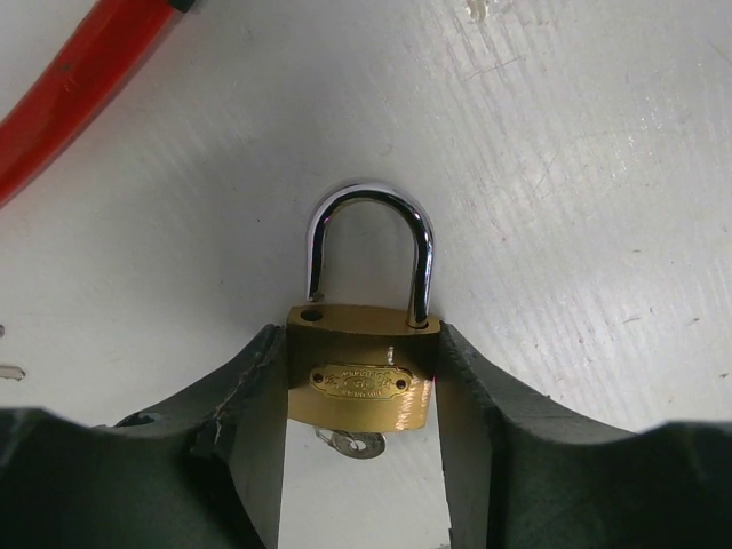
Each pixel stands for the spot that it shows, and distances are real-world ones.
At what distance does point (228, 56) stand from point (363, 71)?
0.035 m

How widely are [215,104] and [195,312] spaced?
0.067 meters

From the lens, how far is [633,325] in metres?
0.151

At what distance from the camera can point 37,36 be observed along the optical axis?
0.113 meters

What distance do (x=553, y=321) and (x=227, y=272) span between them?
0.109m

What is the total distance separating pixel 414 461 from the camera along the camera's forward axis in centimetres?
17.9

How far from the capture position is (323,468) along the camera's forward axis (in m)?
0.181

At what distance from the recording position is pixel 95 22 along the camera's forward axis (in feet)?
0.333

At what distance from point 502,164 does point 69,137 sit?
118 millimetres

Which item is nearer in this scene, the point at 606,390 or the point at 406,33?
the point at 406,33

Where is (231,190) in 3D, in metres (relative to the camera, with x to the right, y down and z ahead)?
(-0.039, -0.026, 0.131)

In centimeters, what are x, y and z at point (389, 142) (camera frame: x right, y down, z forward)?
(0.6, -3.8, 12.5)

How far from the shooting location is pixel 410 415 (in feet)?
0.471

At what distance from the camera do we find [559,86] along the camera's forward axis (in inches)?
4.65

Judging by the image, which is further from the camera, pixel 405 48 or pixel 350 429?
pixel 350 429

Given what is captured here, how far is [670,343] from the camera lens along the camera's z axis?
15.4cm

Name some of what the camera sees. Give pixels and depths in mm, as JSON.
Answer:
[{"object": "brass padlock", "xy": [360, 383], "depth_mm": 138}]

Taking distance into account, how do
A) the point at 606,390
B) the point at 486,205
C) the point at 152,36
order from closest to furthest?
the point at 152,36 → the point at 486,205 → the point at 606,390
